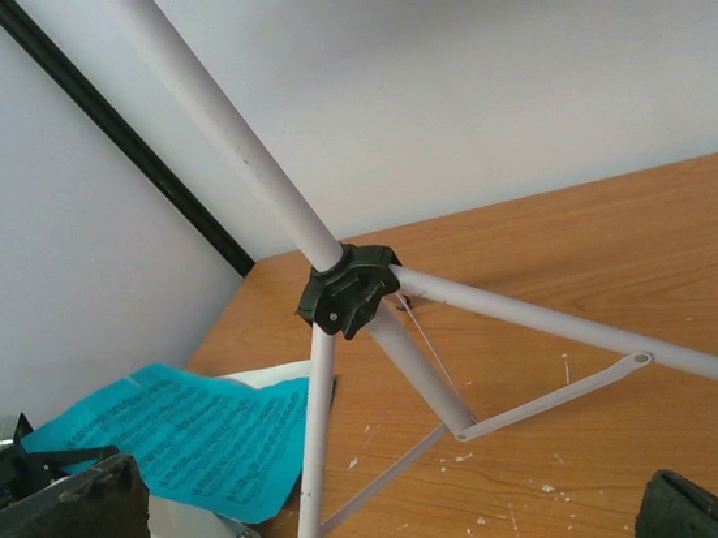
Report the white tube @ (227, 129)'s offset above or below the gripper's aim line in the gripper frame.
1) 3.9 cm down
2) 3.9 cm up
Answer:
2)
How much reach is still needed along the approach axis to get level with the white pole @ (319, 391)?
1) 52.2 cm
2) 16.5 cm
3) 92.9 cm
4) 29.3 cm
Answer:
2)
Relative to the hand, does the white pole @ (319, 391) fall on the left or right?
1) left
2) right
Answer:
1)
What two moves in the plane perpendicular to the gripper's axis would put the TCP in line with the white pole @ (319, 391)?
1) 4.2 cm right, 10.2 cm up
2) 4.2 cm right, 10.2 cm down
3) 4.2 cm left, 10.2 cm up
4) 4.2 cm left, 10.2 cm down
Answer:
4)
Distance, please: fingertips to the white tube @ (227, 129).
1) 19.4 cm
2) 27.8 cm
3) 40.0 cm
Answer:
1)
